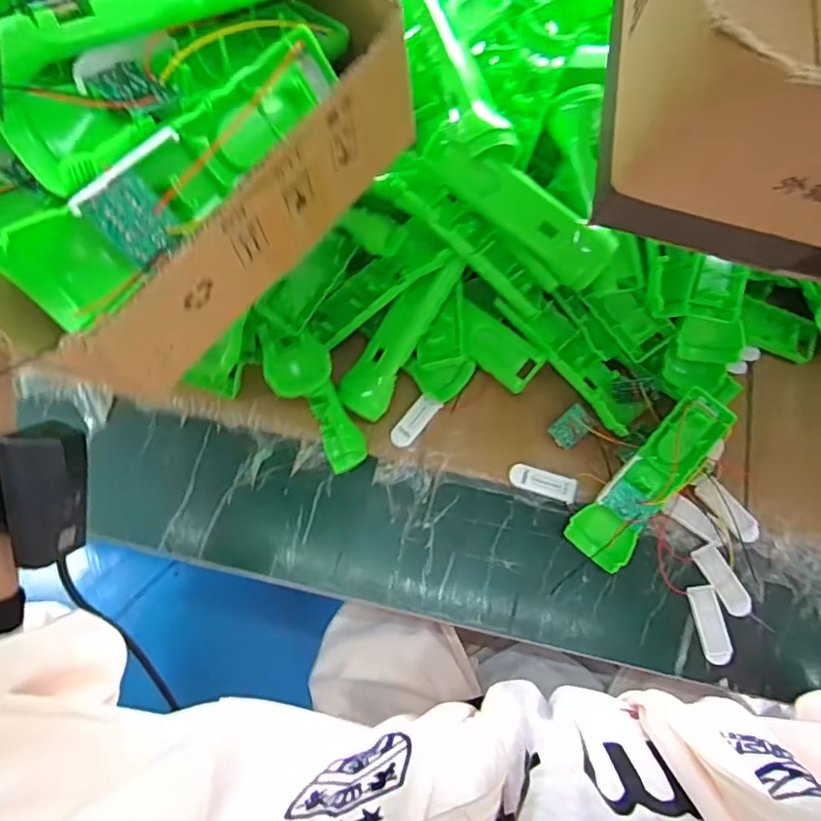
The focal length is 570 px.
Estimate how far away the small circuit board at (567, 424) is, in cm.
50.2
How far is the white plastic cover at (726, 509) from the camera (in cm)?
47.6
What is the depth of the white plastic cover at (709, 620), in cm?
45.4
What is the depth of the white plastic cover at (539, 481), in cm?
49.4
